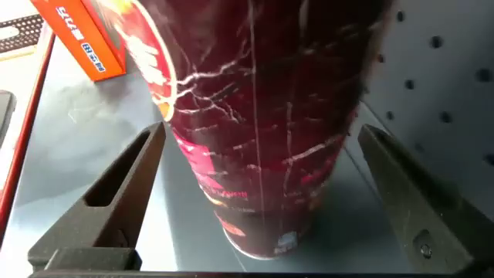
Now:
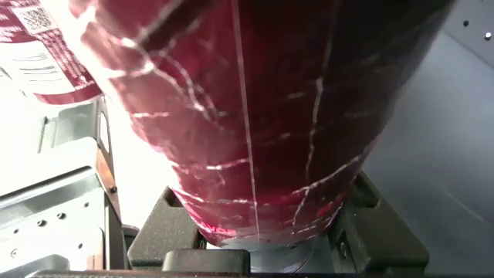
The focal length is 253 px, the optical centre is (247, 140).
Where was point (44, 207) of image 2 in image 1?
out of view
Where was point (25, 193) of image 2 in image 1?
out of view
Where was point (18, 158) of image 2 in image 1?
out of view
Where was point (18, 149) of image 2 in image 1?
out of view
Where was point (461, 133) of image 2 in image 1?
hidden
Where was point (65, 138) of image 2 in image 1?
out of view
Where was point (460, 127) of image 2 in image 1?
hidden
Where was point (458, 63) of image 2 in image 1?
hidden
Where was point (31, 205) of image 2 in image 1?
out of view
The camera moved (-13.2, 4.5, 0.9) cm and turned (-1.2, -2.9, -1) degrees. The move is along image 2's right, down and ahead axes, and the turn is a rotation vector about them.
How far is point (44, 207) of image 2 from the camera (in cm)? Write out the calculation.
In image 1: out of view, so can't triangulate
Depth by eye ≈ 33.5 cm
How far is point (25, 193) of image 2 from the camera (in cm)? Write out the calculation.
In image 1: out of view, so can't triangulate
Depth by eye ≈ 32.3 cm
